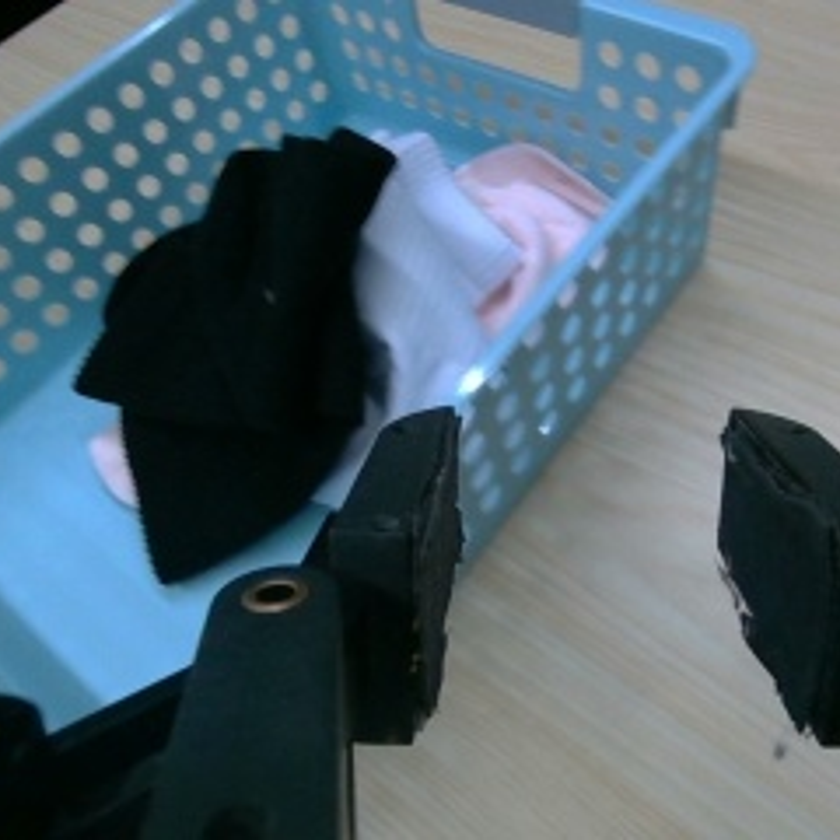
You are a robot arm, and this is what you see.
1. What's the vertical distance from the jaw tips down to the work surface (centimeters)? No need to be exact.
approximately 12 centimetres
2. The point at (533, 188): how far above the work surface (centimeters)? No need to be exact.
approximately 2 centimetres
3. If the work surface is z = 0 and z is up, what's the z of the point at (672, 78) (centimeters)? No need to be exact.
approximately 7 centimetres
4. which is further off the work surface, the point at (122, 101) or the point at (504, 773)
the point at (122, 101)
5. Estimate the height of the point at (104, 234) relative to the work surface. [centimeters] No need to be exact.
approximately 3 centimetres
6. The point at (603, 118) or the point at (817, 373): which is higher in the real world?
the point at (603, 118)
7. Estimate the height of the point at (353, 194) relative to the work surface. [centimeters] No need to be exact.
approximately 7 centimetres
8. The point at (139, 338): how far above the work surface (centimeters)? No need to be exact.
approximately 3 centimetres
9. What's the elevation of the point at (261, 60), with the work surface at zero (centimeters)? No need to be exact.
approximately 5 centimetres
